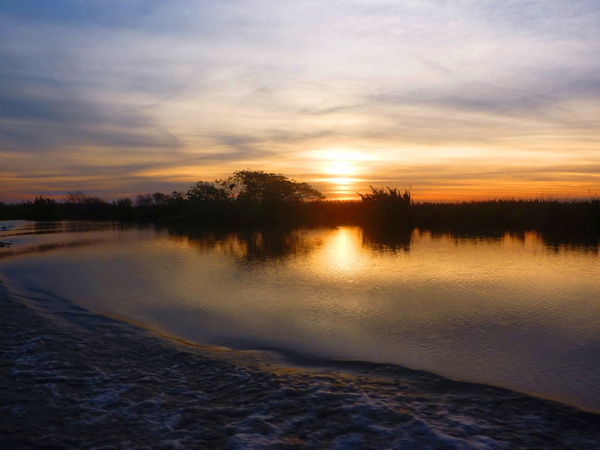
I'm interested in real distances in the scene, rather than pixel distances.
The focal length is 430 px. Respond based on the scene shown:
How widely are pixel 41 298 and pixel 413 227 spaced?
17488 millimetres

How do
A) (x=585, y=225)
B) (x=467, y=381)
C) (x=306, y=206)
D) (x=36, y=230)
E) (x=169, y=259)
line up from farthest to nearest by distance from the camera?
(x=306, y=206), (x=36, y=230), (x=585, y=225), (x=169, y=259), (x=467, y=381)

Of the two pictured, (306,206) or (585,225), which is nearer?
(585,225)

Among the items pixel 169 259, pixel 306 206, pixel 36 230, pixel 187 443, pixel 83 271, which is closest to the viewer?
pixel 187 443

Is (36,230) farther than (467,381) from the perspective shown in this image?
Yes

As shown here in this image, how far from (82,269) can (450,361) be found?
7467 millimetres

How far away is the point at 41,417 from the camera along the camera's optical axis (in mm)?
2865

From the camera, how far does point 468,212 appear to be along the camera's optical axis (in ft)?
72.9

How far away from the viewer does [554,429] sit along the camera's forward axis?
2.57 metres

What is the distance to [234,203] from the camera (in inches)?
1188

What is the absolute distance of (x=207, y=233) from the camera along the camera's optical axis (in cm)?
1903

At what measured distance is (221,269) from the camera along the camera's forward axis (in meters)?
8.38

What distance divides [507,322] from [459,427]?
7.73ft

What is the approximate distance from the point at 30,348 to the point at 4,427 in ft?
5.20

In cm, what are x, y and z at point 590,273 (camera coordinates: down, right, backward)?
(82, 487, -727)

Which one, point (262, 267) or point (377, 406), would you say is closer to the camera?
point (377, 406)

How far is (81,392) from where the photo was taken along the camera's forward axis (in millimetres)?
3189

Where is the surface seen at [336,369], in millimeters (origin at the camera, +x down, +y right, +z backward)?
(1178, 296, -3543)

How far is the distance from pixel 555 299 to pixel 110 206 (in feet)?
164

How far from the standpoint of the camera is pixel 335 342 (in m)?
4.14

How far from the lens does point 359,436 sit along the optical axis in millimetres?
2574

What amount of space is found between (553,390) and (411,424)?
115 cm

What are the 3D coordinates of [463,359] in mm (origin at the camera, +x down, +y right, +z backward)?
(1130, 1378, -3656)
